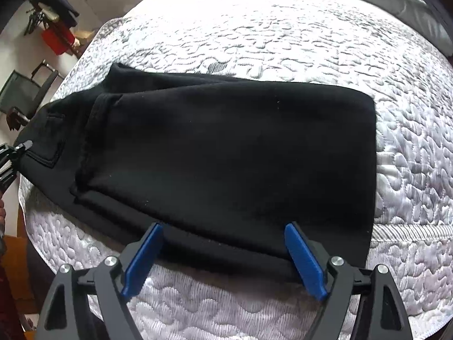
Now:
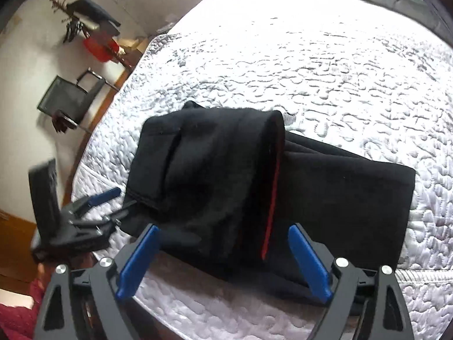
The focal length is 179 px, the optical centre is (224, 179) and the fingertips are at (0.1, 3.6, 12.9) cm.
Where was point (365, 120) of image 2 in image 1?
[307, 63]
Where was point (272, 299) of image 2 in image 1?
[212, 276]
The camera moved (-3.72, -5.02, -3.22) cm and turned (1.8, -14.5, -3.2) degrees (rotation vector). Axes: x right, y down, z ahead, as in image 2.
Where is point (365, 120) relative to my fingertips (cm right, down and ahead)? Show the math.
Same point in image 1: (307, 63)
Lens distortion: too large to triangulate
Estimated depth ≈ 16.9 cm
Right of the camera ≈ 18.3 cm
Down from the camera ≈ -7.7 cm
From the fingertips = (right, down, depth) − fingertips = (18.3, -7.7, 16.9) − (0.1, 3.6, 12.9) = (18.2, -11.3, 4.0) cm
Between the fingers? no
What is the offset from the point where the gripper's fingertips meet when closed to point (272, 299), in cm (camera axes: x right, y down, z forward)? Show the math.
Same point in image 1: (212, 276)
Lens distortion: too large to triangulate
Estimated depth ≈ 15.8 cm
Right of the camera ≈ 5.2 cm
Down from the camera ≈ 13.0 cm
From the fingertips = (right, down, depth) − fingertips = (5.2, 13.0, 15.8) − (0.1, 3.6, 12.9) = (5.1, 9.4, 2.9) cm
Between the fingers? no
